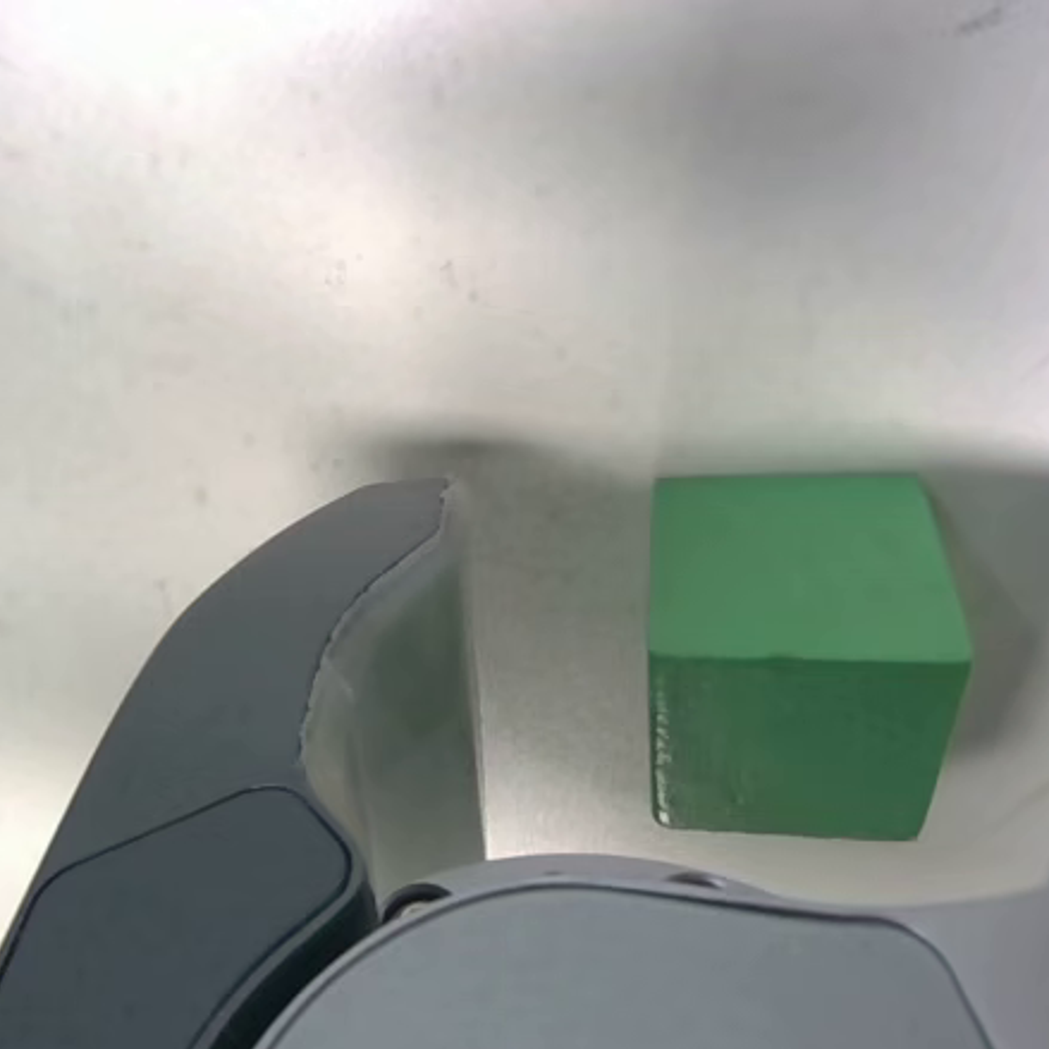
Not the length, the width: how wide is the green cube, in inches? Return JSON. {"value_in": 1.5}
